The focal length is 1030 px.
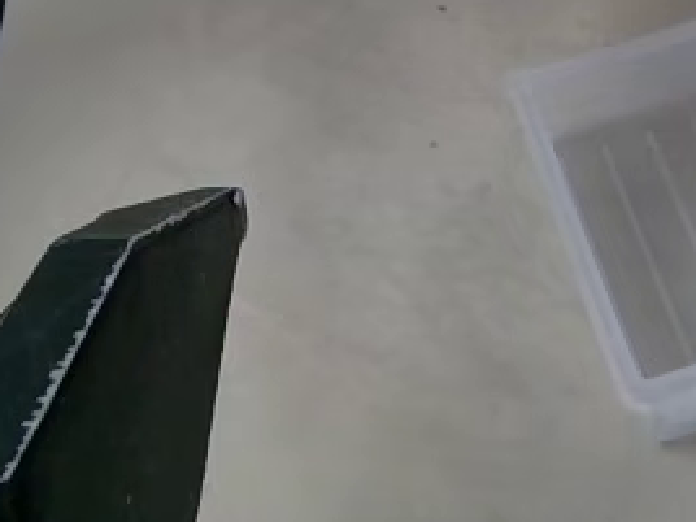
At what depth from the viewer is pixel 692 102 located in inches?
10.87

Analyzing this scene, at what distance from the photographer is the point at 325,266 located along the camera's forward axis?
0.285m

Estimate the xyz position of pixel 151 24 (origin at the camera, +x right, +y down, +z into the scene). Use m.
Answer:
(-0.063, -0.077, 0.338)

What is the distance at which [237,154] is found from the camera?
308 mm

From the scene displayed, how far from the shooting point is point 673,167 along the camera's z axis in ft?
0.886

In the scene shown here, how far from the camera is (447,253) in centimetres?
27.9

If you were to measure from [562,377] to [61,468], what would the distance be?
7.96 inches

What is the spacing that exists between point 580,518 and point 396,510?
0.043 metres

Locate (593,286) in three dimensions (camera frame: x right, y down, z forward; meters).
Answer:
(0.063, 0.007, 0.262)

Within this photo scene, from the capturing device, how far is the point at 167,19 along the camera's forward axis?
1.109ft

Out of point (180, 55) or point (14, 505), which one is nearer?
point (14, 505)

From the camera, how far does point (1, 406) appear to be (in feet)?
0.219

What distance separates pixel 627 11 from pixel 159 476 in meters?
0.256

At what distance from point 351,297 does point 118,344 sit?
0.672ft

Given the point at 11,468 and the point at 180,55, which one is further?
the point at 180,55

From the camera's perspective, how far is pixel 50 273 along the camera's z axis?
0.076 metres

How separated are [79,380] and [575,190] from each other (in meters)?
0.224

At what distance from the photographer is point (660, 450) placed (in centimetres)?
24.3

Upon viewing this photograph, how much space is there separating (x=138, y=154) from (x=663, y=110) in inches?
6.08

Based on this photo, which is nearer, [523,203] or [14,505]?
[14,505]

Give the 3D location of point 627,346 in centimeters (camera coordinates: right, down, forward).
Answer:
(6.9, 2.1, 25.1)
